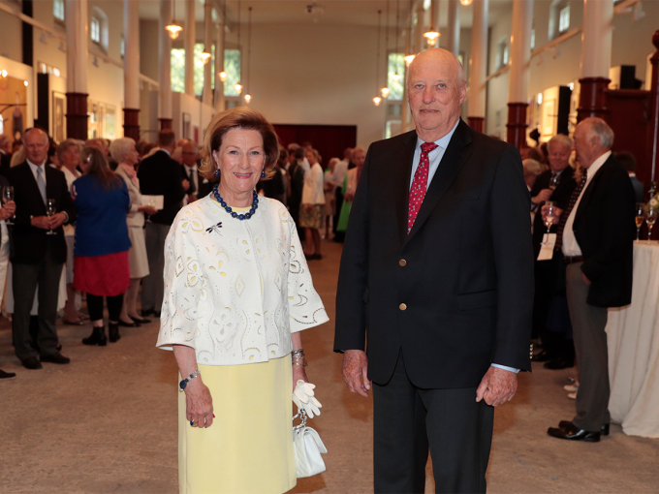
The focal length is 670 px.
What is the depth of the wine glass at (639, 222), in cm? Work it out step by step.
Edge pixels: (641, 202), (638, 239)
True size ≈ 23.9 cm
Apparent size = √((641 − 638)² + (239 − 202)²) = 37 px
Depth = focal length × true size / apparent size = 670 × 23.9 / 37 = 432.8 cm
